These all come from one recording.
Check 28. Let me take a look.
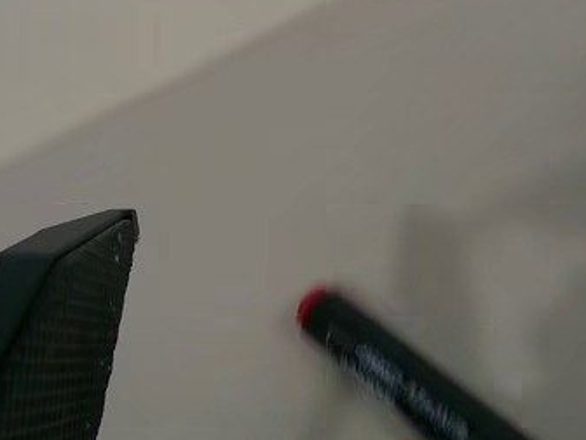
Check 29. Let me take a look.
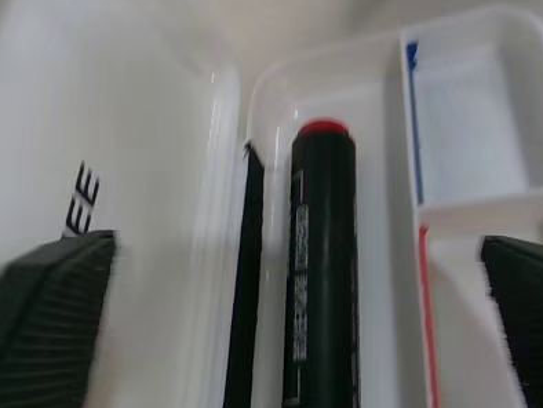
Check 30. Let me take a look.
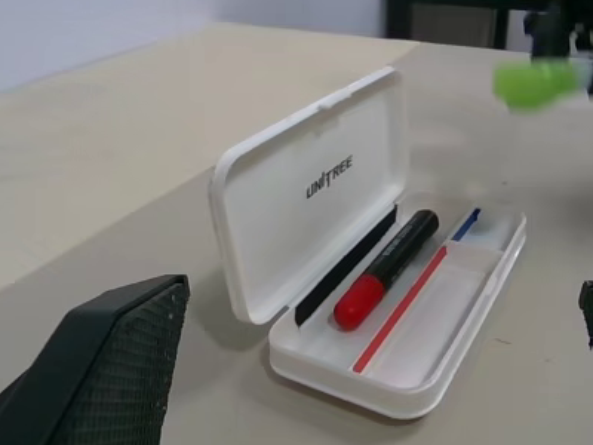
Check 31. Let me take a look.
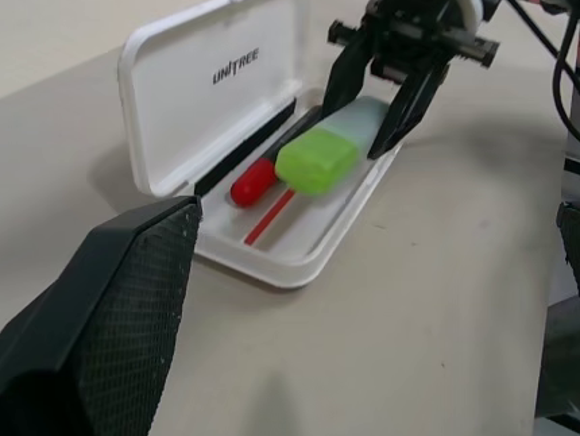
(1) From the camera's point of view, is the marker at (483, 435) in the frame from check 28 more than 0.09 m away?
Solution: Yes.
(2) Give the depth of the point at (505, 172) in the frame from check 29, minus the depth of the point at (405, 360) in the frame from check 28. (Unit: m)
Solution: -0.047 m.
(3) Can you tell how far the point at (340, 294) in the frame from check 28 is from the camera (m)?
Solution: 0.241 m.
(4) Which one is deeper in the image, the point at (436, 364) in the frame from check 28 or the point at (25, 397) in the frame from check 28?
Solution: The point at (436, 364) in the frame from check 28.
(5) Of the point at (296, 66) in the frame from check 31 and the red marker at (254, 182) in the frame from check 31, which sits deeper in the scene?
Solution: The point at (296, 66) in the frame from check 31.
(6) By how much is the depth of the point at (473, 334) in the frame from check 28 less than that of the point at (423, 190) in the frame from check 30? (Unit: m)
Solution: 0.245 m.
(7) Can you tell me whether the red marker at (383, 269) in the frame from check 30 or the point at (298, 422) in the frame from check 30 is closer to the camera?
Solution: The point at (298, 422) in the frame from check 30.
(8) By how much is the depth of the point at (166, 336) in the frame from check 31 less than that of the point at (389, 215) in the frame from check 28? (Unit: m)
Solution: 0.161 m.
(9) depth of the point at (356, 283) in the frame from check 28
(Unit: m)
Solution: 0.242 m.
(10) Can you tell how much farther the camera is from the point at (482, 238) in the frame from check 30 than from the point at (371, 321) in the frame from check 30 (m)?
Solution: 0.074 m.
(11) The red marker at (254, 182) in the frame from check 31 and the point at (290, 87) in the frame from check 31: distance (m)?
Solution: 0.113 m.
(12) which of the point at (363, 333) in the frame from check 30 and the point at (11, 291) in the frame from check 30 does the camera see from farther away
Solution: The point at (11, 291) in the frame from check 30.
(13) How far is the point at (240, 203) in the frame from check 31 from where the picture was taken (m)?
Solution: 0.309 m.
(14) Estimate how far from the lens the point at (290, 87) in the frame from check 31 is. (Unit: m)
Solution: 0.394 m.
